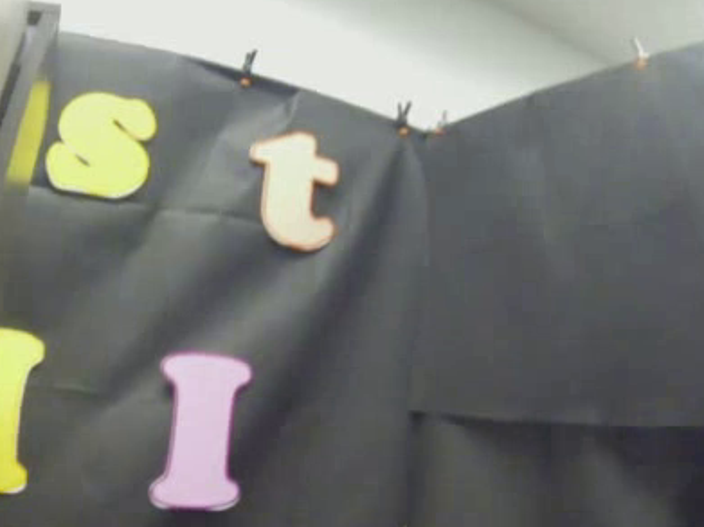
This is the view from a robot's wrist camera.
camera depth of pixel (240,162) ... 46 inches
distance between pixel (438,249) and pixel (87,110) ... 31 inches
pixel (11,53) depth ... 17 inches
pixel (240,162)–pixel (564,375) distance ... 30 inches
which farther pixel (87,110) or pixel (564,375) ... pixel (87,110)
